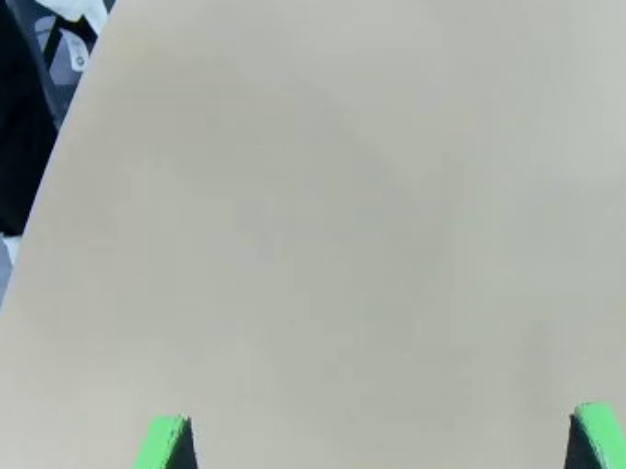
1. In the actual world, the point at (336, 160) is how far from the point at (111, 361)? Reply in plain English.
Between the point at (336, 160) and the point at (111, 361), the distance is 0.163 m.
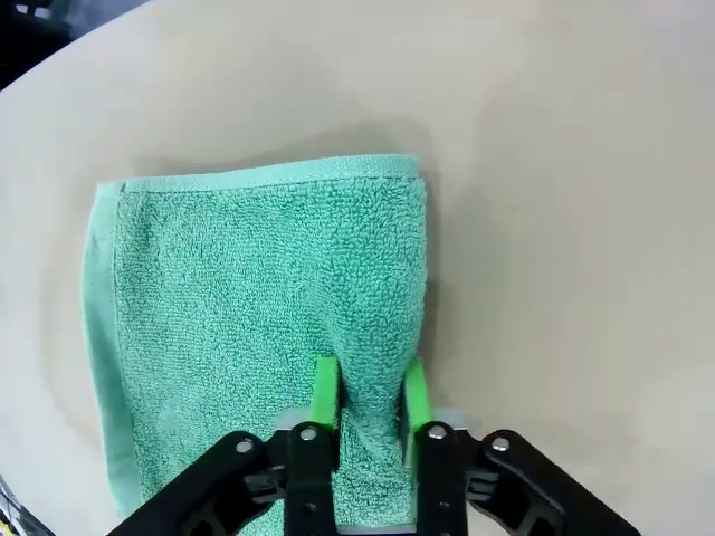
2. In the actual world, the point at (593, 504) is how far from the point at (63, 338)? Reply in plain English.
Between the point at (593, 504) and the point at (63, 338), the distance is 0.322 m.
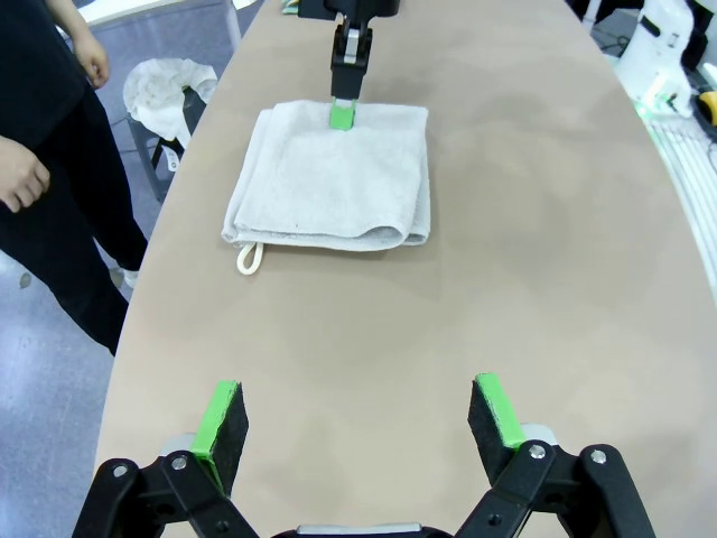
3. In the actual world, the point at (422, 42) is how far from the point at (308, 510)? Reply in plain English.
Between the point at (422, 42) and the point at (308, 510), the distance is 0.592 m.
